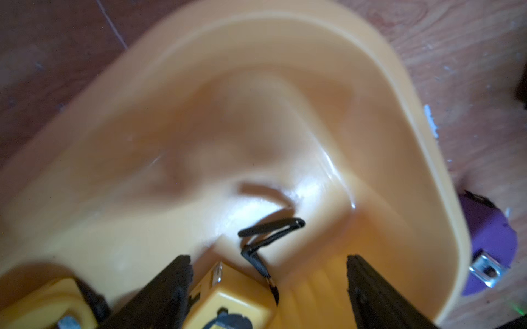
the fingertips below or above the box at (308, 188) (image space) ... below
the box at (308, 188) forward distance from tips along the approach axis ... 4.6 cm
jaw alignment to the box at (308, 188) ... right by 3.0 cm, up by 1.2 cm
